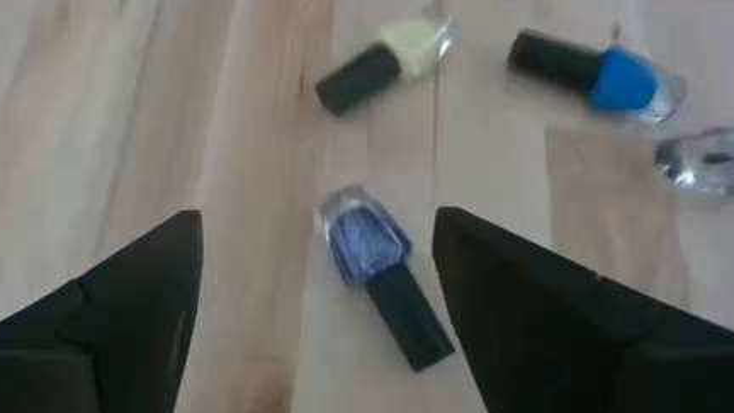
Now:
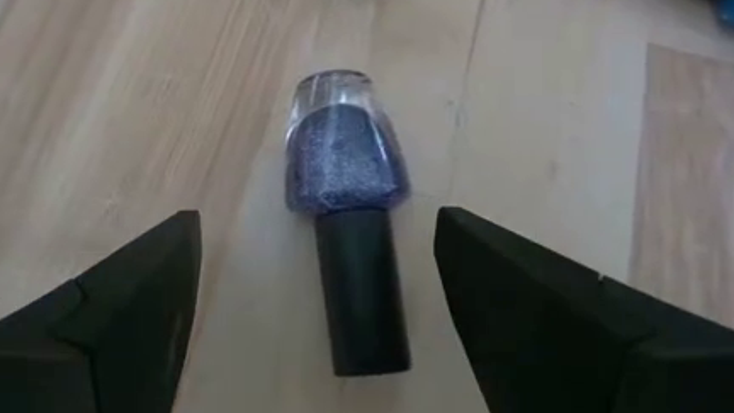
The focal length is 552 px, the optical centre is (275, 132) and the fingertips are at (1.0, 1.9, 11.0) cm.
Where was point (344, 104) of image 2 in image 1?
[360, 208]
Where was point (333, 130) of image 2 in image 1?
[355, 226]
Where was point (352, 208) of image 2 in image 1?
[386, 269]
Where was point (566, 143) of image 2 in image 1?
[504, 203]
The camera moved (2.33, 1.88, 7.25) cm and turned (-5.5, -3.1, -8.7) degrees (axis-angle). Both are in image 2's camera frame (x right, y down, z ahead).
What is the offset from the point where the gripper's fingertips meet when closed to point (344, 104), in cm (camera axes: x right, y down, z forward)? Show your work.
Match in image 1: (360, 208)
Lens distortion: small
With the camera's turn undone = (360, 208) rotated by (5.5, 3.1, 8.7) degrees = (381, 169)
Disparity in y = 169 - 104 = 65 px
Pixels from centre = 169 - 132 = 37 px
Depth = (focal length * move down - pixels from centre * move ahead) / disparity = (552 * 1.88 - 37 * 7.25) / 65 = (1037.76 - 268.25) / 65 = 769.51 / 65 = 11.8 cm
Right of the camera = (x - centre x) * depth / focal length = (344 - 275) * 11.8 / 552 = 1.5 cm
Down from the camera = (y - centre y) * depth / focal length = (104 - 132) * 11.8 / 552 = -0.6 cm
From the fingertips = (right, down, depth) - fingertips = (1.5, -0.6, 11.8) - (1.0, 1.9, 11.0) = (0.5, -2.5, 0.8) cm
Between the fingers? no
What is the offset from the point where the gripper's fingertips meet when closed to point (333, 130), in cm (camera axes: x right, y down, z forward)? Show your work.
Match in image 1: (355, 226)
Lens distortion: small
With the camera's turn undone = (355, 226) rotated by (5.5, 3.1, 8.7) degrees = (373, 186)
Disparity in y = 186 - 130 = 56 px
Pixels from centre = 186 - 132 = 54 px
Depth = (focal length * move down - pixels from centre * move ahead) / disparity = (552 * 1.88 - 54 * 7.25) / 56 = (1037.76 - 391.5) / 56 = 646.26 / 56 = 11.5 cm
Right of the camera = (x - centre x) * depth / focal length = (333 - 275) * 11.5 / 552 = 1.2 cm
Down from the camera = (y - centre y) * depth / focal length = (130 - 132) * 11.5 / 552 = 0.0 cm
From the fingertips = (right, down, depth) - fingertips = (1.2, 0.0, 11.5) - (1.0, 1.9, 11.0) = (0.2, -1.9, 0.5) cm
Between the fingers? maybe
